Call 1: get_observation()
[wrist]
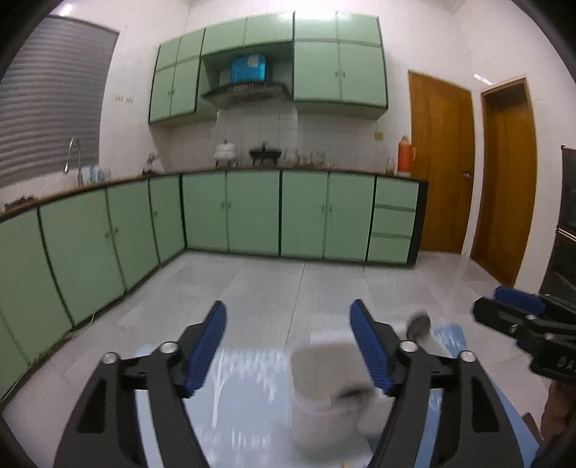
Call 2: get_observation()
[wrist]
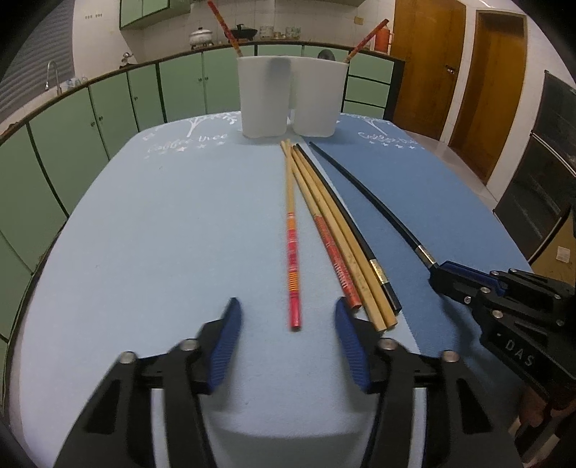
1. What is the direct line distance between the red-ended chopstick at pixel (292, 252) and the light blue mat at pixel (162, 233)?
Around 0.11 metres.
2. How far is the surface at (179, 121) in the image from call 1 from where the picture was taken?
1.89 metres or so.
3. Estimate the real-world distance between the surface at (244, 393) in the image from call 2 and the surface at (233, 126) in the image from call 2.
It comes to 0.37 metres.
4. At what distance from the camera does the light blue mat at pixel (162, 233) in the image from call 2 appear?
The light blue mat at pixel (162, 233) in the image from call 2 sits about 0.16 metres away.
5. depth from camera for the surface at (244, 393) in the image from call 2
Its depth is about 0.09 metres.
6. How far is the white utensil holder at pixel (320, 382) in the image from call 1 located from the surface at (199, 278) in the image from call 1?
Best guess: 1.59 metres.
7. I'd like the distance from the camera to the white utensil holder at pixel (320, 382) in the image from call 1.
It's roughly 0.15 metres from the lens.
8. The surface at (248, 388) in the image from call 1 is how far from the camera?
The camera is 0.25 metres from the surface at (248, 388) in the image from call 1.
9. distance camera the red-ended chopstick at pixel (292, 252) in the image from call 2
About 0.15 metres from the camera.
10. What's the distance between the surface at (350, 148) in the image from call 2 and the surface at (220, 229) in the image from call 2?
Approximately 0.22 metres.
